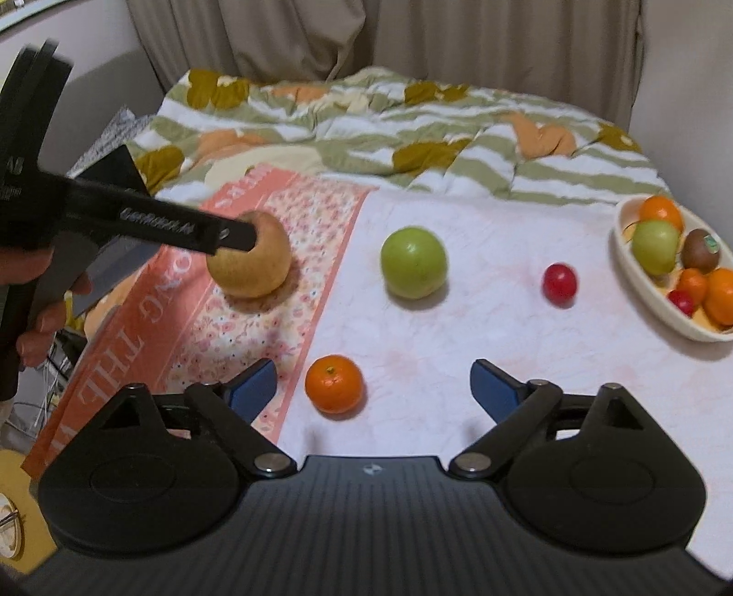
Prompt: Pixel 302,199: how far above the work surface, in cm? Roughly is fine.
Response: 0cm

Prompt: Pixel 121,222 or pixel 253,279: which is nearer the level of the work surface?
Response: Pixel 253,279

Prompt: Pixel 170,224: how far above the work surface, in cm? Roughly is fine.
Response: 13cm

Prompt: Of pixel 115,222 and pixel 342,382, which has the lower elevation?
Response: Pixel 342,382

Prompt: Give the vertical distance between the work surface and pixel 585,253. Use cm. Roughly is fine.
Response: 0cm

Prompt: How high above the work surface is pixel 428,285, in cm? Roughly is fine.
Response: 2cm

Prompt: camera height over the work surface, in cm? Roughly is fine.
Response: 21cm

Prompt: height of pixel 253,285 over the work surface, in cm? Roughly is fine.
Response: 3cm

